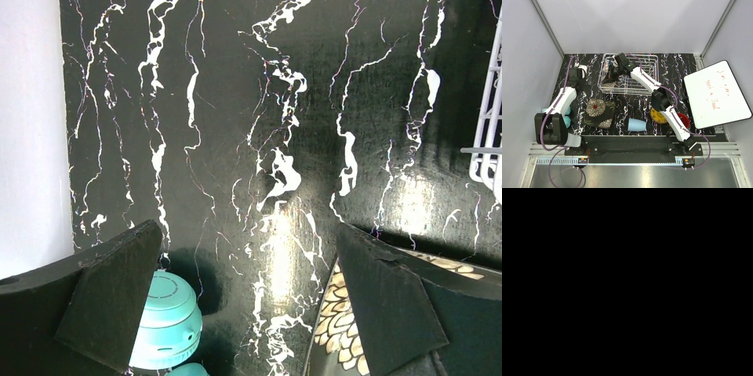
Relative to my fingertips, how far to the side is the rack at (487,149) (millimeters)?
right: 175
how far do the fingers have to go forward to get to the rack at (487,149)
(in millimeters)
88
